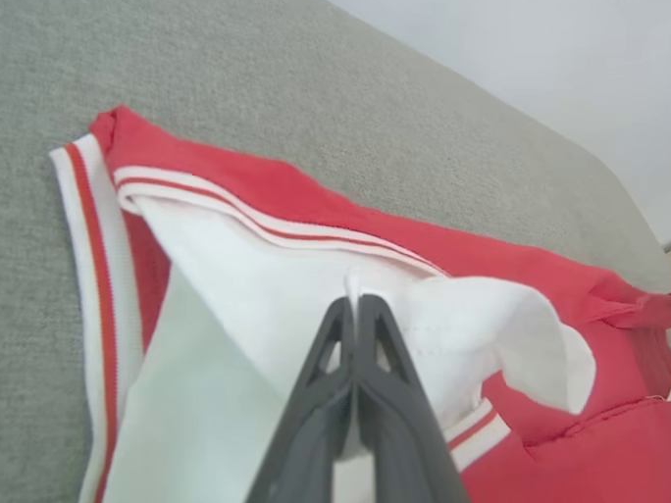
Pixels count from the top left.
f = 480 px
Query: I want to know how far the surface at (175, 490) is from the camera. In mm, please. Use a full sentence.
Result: In this image, the depth of the surface at (175, 490) is roughly 123 mm.
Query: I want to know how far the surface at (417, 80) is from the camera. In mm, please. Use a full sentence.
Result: In this image, the depth of the surface at (417, 80) is roughly 389 mm.
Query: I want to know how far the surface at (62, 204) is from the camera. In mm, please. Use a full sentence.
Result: In this image, the depth of the surface at (62, 204) is roughly 149 mm.
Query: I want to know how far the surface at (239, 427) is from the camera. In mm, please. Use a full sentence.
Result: In this image, the depth of the surface at (239, 427) is roughly 137 mm.
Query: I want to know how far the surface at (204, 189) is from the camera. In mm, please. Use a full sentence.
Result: In this image, the depth of the surface at (204, 189) is roughly 167 mm.
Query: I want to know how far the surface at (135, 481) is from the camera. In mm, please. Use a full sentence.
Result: In this image, the depth of the surface at (135, 481) is roughly 119 mm.
